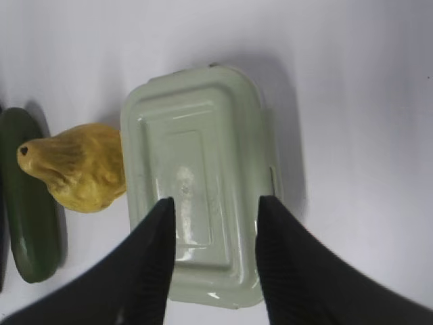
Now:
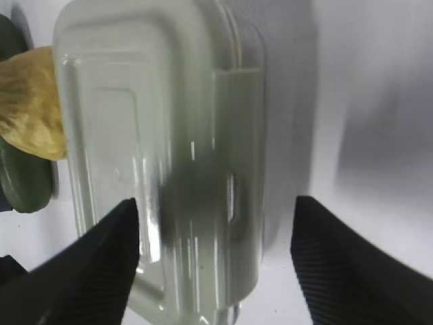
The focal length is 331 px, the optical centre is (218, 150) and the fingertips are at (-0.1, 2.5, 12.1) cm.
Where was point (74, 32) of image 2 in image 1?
[146, 102]
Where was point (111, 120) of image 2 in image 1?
[181, 151]
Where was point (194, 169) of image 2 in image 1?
[249, 169]
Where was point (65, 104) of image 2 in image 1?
[138, 150]
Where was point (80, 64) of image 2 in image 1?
[150, 121]
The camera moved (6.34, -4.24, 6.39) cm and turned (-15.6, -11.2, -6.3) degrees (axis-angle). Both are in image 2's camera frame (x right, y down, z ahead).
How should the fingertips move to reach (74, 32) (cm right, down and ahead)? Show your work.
Match in image 1: (146, 102)
Lens distortion: small
Without the rotation = (146, 102) rotated by (15.6, 11.2, 6.3) degrees = (220, 1)
Parallax in x = 220 - 74 = 146 px
Pixels from centre = 220 - 218 = 2 px
Depth = (focal length * move right - pixels from centre * move ahead) / parallax = (331 * 6.34 - 2 * 6.39) / 146 = (2098.54 - 12.78) / 146 = 2085.76 / 146 = 14.3 cm
Right of the camera = (x - centre x) * depth / focal length = (74 - 218) * 14.3 / 331 = -6.2 cm
Down from the camera = (y - centre y) * depth / focal length = (32 - 150) * 14.3 / 331 = -5.1 cm
Offset = (right, down, depth) - fingertips = (-6.2, -5.1, 14.3) - (-0.1, 2.5, 12.1) = (-6.1, -7.6, 2.2) cm
Between the fingers? no
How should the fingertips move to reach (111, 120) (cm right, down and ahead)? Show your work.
Match in image 1: (181, 151)
Lens distortion: small
Without the rotation = (181, 151) rotated by (15.6, 11.2, 6.3) degrees = (251, 58)
Parallax in x = 251 - 111 = 140 px
Pixels from centre = 251 - 218 = 33 px
Depth = (focal length * move right - pixels from centre * move ahead) / parallax = (331 * 6.34 - 33 * 6.39) / 140 = (2098.54 - 210.87) / 140 = 1887.67 / 140 = 13.5 cm
Right of the camera = (x - centre x) * depth / focal length = (111 - 218) * 13.5 / 331 = -4.4 cm
Down from the camera = (y - centre y) * depth / focal length = (120 - 150) * 13.5 / 331 = -1.2 cm
Offset = (right, down, depth) - fingertips = (-4.4, -1.2, 13.5) - (-0.1, 2.5, 12.1) = (-4.3, -3.7, 1.4) cm
Between the fingers? no
